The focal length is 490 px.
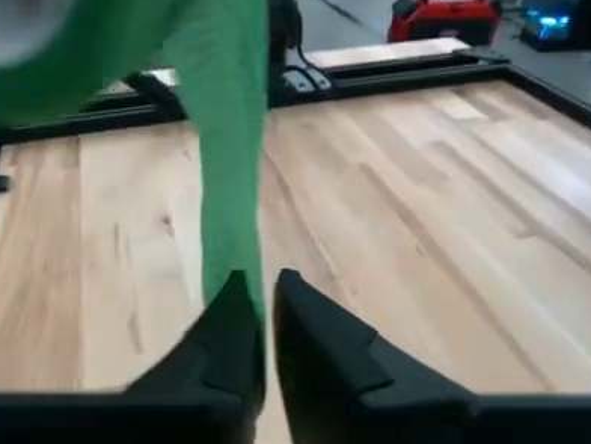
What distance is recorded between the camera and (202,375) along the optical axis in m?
0.060

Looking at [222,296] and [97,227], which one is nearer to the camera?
[222,296]

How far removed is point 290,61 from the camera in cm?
68.2

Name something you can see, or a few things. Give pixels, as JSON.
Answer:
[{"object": "roll", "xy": [67, 12]}]

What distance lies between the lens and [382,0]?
12.398 feet

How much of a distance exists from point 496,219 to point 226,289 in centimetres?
46.9

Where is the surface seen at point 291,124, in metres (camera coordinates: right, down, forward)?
(-0.007, -0.129, 0.649)

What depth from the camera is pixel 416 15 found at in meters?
2.571

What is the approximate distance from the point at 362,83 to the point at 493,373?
1.524 feet

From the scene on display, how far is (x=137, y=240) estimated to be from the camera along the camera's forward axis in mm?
455

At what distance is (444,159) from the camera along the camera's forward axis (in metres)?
0.598

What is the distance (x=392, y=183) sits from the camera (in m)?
0.554

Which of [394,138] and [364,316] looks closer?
[364,316]

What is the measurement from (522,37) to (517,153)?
10.216ft

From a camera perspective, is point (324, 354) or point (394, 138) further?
point (394, 138)

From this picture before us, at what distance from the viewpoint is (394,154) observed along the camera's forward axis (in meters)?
0.600

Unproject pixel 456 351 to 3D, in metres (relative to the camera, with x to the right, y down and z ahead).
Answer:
(0.116, 0.095, 0.383)

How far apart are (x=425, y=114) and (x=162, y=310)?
46.5 cm
